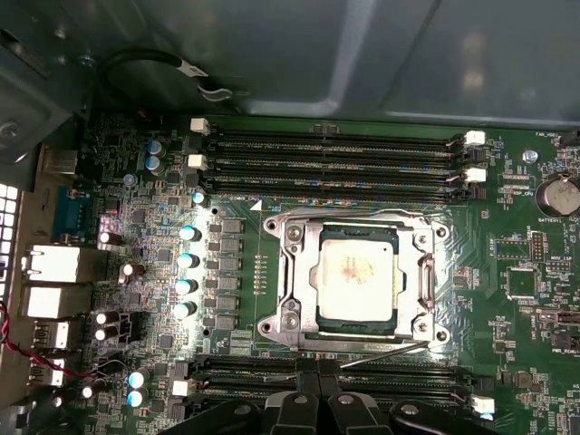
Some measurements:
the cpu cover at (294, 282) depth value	19.1cm.
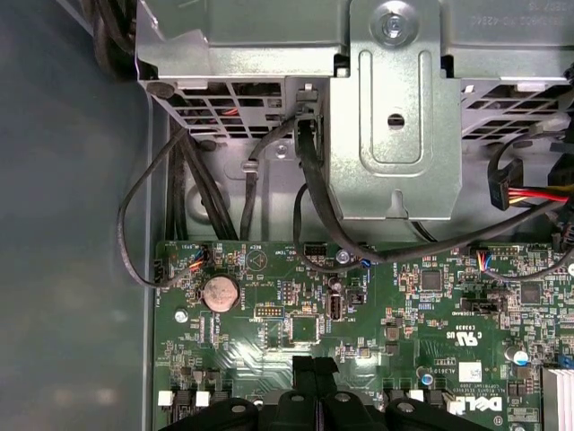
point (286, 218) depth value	22.4cm.
